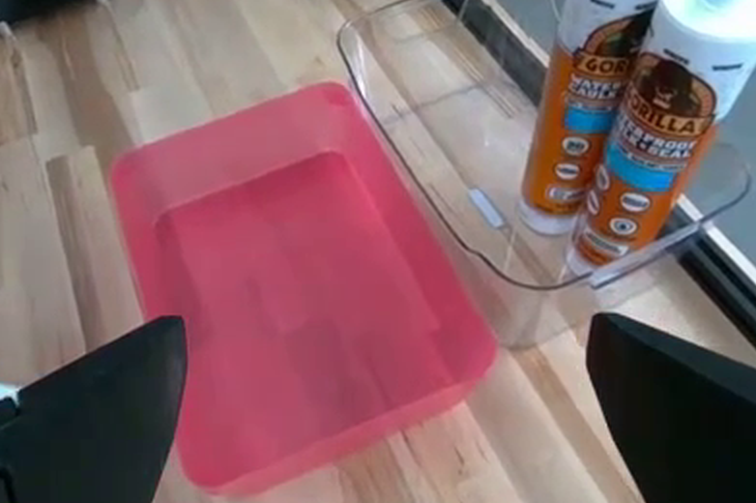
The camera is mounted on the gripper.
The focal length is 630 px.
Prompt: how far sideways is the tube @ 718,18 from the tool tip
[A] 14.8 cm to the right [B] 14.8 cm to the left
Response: [A]

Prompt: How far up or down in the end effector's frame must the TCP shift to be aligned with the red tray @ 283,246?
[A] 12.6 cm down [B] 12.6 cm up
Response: [A]

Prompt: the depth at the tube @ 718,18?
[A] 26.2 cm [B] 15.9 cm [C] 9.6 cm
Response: [A]

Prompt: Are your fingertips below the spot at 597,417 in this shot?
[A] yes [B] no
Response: [B]

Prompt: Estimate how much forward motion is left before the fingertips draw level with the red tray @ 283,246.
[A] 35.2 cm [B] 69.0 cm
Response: [A]

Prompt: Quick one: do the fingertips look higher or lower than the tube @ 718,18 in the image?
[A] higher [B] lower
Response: [B]

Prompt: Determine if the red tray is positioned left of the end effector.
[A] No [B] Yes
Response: [B]

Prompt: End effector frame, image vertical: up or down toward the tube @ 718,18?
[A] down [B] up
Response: [B]

